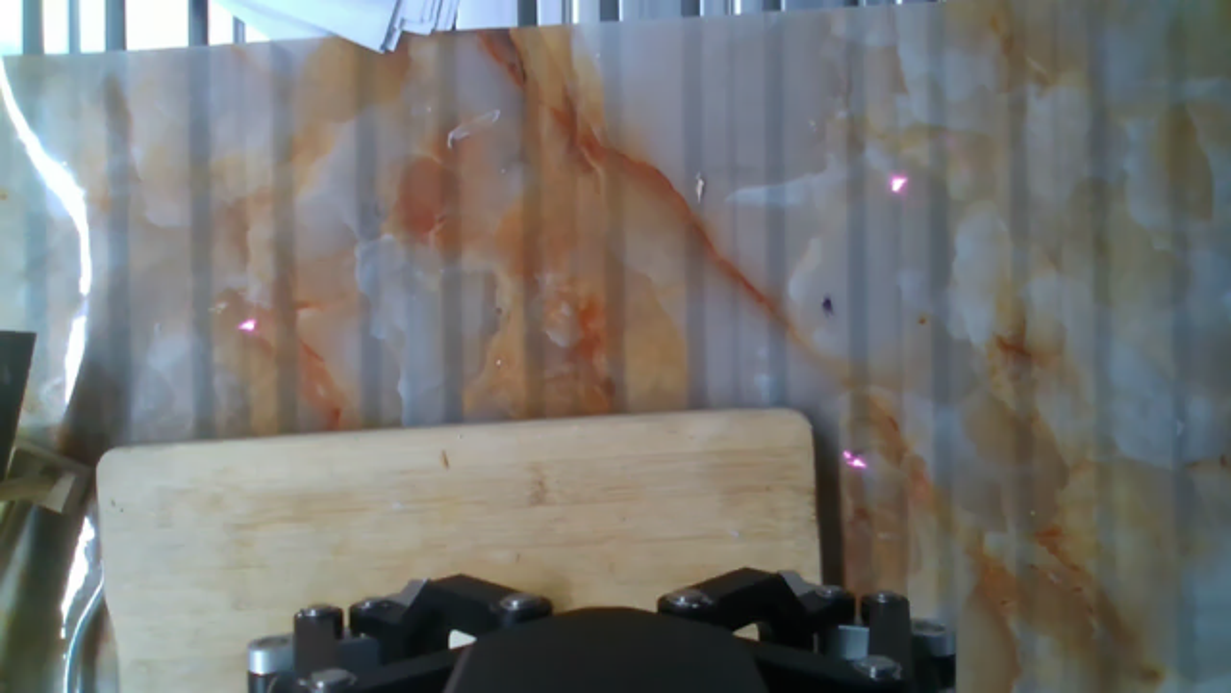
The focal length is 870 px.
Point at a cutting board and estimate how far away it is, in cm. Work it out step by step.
Location: (591, 511)
Opposite edges: (105, 573), (817, 524)
Size in the image = sqrt((817 - 105)**2 + (573 - 524)**2) = 714 px
Actual size ~ 33.2 cm
Distance from the camera = focal length * actual size / size in the image = 870 * 33.2 / 714 = 40.5 cm
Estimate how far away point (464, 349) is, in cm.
42.3
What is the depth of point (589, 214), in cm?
42.4
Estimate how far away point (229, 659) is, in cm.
40.4
